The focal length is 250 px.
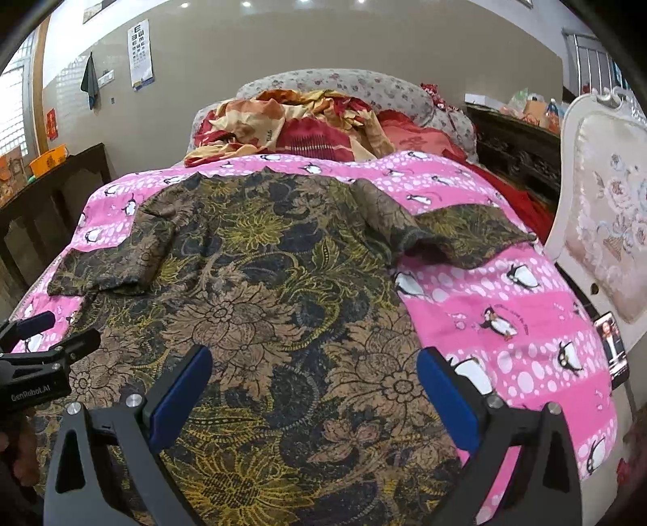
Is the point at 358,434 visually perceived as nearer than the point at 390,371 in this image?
Yes

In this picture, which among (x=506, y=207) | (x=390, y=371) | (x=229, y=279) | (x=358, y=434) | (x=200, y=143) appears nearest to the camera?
(x=358, y=434)

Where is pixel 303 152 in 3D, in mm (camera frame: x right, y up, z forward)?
(-29, 417, 764)

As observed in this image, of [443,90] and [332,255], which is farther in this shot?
[443,90]

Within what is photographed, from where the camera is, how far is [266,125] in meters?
0.720

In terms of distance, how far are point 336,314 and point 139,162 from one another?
1750mm

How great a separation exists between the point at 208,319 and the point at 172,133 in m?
1.487

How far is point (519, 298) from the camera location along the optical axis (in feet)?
0.749

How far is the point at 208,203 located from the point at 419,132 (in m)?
0.866

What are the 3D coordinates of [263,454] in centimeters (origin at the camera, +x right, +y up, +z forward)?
(-3.4, -12.6, 13.9)

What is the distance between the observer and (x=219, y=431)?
0.148 metres

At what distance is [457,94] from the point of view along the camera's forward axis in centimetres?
94.1

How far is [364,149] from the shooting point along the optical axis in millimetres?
757

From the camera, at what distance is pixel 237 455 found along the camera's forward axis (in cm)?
13.6

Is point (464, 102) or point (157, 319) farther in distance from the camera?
point (464, 102)

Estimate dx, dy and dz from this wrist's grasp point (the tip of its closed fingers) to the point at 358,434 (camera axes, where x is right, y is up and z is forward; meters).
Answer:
(0.032, -0.076, 0.018)

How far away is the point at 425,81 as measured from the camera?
92.4 centimetres

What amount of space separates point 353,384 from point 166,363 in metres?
0.169

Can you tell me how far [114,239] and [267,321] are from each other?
0.375 meters

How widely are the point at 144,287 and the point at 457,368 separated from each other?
0.358 metres

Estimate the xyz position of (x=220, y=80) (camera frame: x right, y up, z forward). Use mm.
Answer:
(-499, 1065, 967)

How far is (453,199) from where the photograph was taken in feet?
1.211

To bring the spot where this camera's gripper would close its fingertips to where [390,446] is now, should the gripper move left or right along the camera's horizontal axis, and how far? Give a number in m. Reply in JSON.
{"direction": "right", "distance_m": 0.054}

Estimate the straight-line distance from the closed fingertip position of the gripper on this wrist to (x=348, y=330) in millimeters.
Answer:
99

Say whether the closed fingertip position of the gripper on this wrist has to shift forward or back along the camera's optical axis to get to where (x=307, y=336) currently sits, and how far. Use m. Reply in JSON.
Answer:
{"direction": "forward", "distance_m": 0.094}

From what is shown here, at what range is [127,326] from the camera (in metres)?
0.226

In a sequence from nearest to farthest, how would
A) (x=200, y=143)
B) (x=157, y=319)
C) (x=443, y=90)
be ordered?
(x=157, y=319) < (x=200, y=143) < (x=443, y=90)
